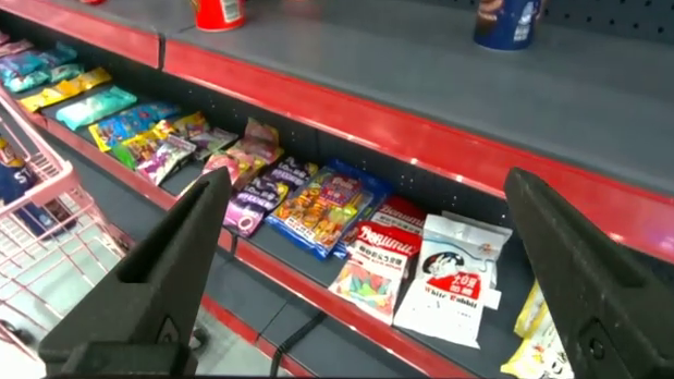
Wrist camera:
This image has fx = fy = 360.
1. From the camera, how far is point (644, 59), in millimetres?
403
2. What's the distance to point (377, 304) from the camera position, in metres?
0.624
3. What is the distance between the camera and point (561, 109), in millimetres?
325
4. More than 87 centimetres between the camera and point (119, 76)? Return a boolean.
true
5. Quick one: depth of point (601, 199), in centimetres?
25.9
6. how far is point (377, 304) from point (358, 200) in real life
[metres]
0.235
